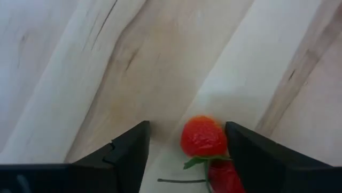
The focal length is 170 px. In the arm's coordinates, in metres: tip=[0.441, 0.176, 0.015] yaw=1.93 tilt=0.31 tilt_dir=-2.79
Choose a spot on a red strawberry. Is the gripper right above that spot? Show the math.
Red strawberry: at (203, 136)
Where the gripper would land: (188, 128)
Error right in the image ~ 0.006 m
Error up in the image ~ 0.000 m
Image right, in the arm's axes = (cos(yaw), sin(yaw)) = (cos(1.93), sin(1.93)) = (-0.352, 0.936)
Image up, in the arm's axes = (-sin(yaw), cos(yaw)) = (-0.936, -0.352)
Move = error right * image right + error up * image up = 0.006 * (-0.352, 0.936) + 0.000 * (-0.936, -0.352) = (-0.002, 0.006) m
Target = tip + move = (0.441, 0.176) + (-0.002, 0.006) = (0.439, 0.182) m
Distance to move = sqrt((-0.002)**2 + 0.006**2) = 0.006 m
Lined up (within 0.02 m)? 0.006 < 0.02, so yes
